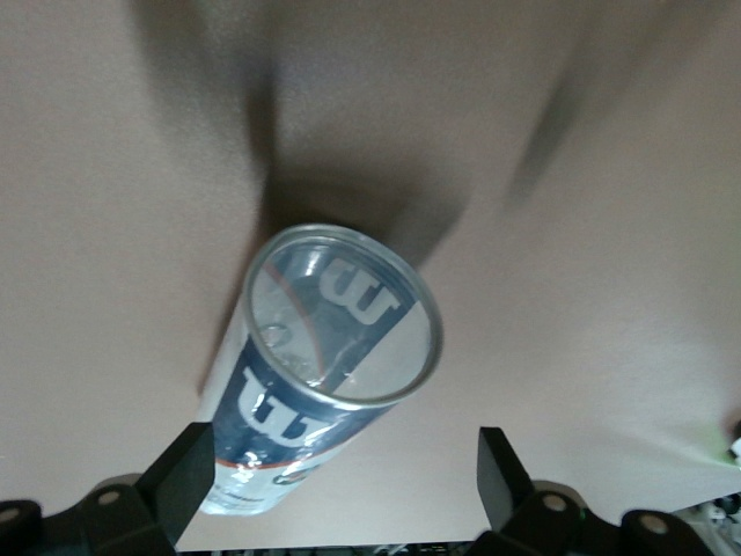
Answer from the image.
> What's the depth of the blue-and-white Wilson can @ (332, 338) in this frame?
Depth: 19.1 cm.
> What vertical jog, in the gripper's own frame, puts the fingertips in line with the blue-and-white Wilson can @ (332, 338)?
About 3.6 cm up.
> Q: lateral offset of the blue-and-white Wilson can @ (332, 338) from the end effector's fingertips.
It comes to 0.7 cm to the left.
